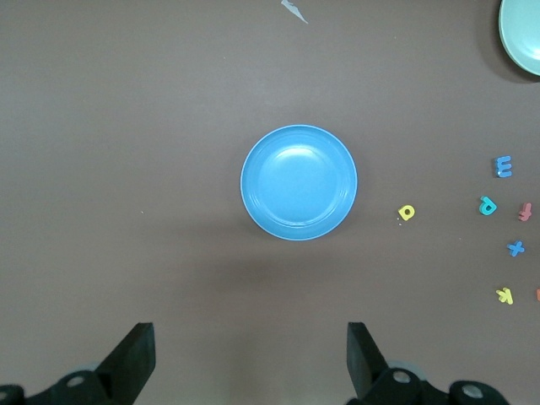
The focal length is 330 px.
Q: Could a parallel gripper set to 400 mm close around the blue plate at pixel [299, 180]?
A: Yes.
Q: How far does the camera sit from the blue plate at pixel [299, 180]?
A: 570 mm.
